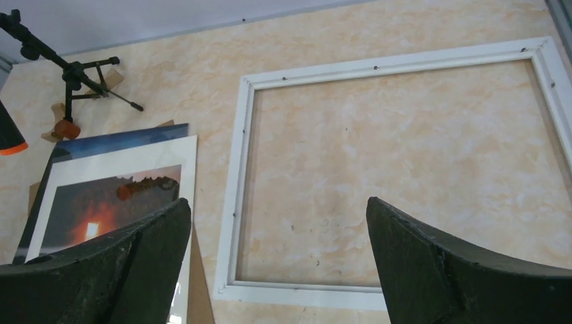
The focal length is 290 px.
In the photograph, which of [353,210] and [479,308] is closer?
[479,308]

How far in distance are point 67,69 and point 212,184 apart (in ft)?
1.094

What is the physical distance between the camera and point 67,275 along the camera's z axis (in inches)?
2.48

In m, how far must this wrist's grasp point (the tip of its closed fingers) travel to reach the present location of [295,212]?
0.257

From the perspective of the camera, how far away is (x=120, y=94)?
58.2cm

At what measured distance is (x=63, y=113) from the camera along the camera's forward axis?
1.899 ft

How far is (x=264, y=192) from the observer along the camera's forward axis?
42.4 centimetres

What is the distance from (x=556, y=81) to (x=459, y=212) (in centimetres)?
20.5

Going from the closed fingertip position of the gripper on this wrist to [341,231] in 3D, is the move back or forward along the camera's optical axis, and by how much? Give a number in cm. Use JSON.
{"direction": "forward", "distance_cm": 22.8}

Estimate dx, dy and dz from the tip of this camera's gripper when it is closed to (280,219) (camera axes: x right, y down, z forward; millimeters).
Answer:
(-4, 55, 254)

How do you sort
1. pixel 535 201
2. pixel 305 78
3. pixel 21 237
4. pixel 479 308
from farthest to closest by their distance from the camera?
pixel 21 237
pixel 305 78
pixel 535 201
pixel 479 308

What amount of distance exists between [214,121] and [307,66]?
18.3 centimetres

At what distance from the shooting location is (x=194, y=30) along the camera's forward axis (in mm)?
613

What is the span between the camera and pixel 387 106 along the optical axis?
0.429 meters

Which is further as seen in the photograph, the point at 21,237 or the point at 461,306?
the point at 21,237

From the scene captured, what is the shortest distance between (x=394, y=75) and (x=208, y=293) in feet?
1.358

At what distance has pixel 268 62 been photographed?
1.703ft

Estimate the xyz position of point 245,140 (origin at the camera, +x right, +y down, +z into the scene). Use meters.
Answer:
(-0.063, -0.036, 0.449)

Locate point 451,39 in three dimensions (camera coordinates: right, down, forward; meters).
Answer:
(0.256, -0.192, 0.446)

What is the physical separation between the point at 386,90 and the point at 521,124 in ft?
0.583

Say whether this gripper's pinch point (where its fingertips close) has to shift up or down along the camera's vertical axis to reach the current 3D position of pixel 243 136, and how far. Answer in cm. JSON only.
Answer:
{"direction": "up", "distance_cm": 6.3}

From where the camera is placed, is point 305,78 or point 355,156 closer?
point 355,156

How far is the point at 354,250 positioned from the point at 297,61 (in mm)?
325

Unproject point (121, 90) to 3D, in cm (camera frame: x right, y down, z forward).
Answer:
(-33.5, -14.9, 58.6)

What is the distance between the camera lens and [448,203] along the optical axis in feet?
1.176

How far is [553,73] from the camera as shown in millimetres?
363

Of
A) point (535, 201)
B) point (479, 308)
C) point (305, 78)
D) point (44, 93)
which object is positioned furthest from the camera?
point (44, 93)
